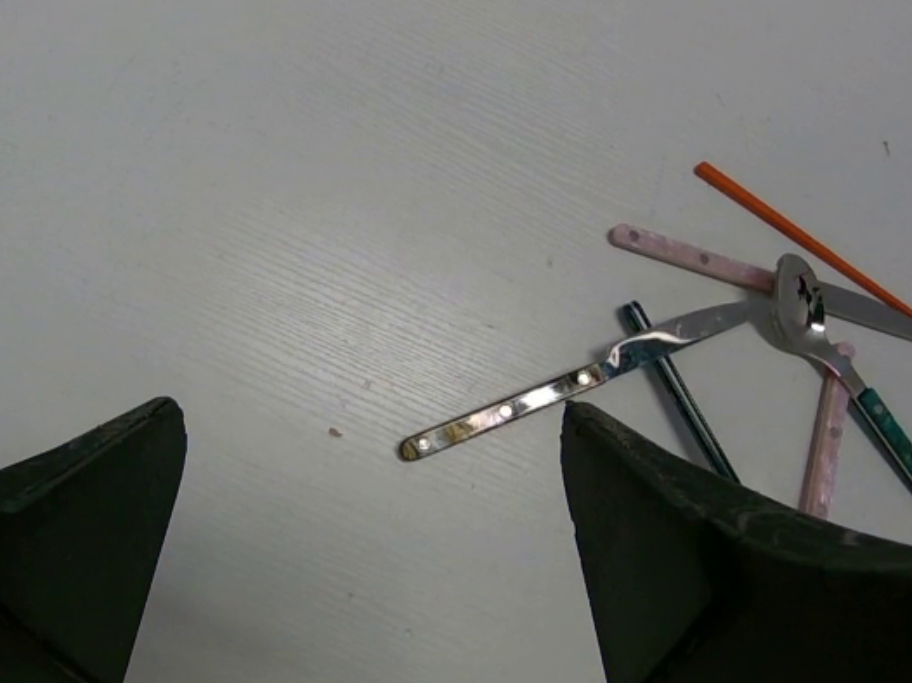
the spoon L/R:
Right
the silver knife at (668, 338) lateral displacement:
Right: 15.9 cm
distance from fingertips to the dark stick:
27.4 cm
